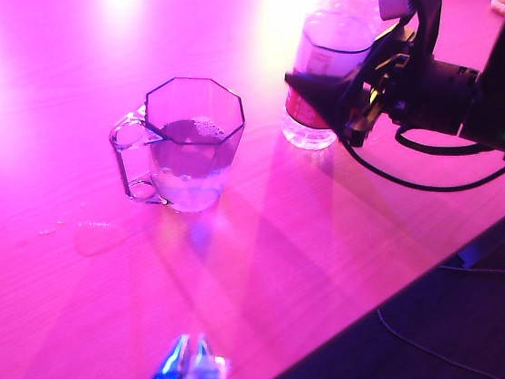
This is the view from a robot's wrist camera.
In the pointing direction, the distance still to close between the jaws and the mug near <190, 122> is 29.0cm.
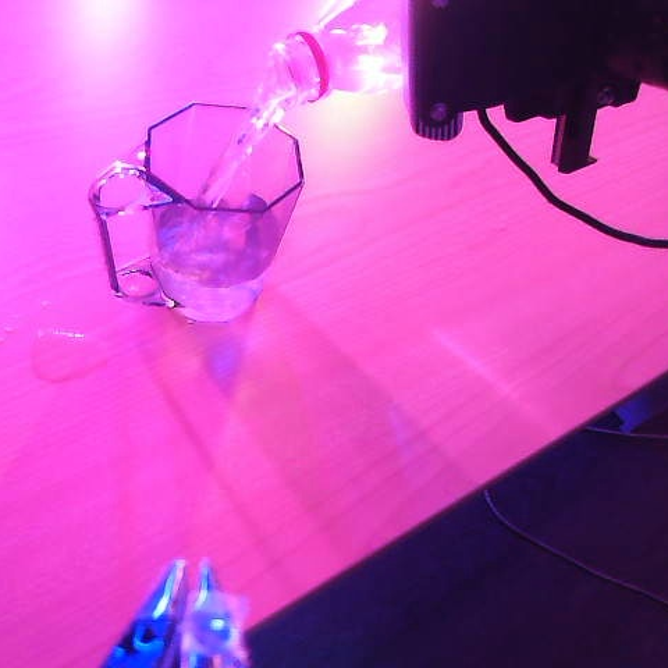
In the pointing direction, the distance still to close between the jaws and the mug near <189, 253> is 23.6cm.
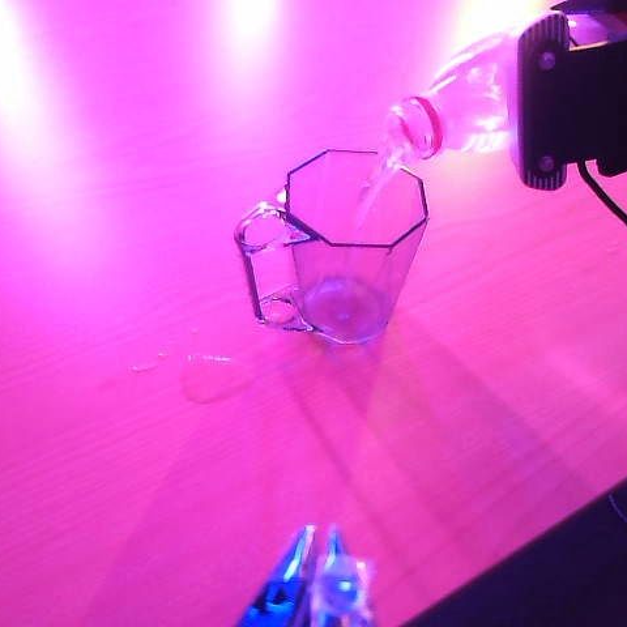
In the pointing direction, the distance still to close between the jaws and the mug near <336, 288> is 23.4cm.
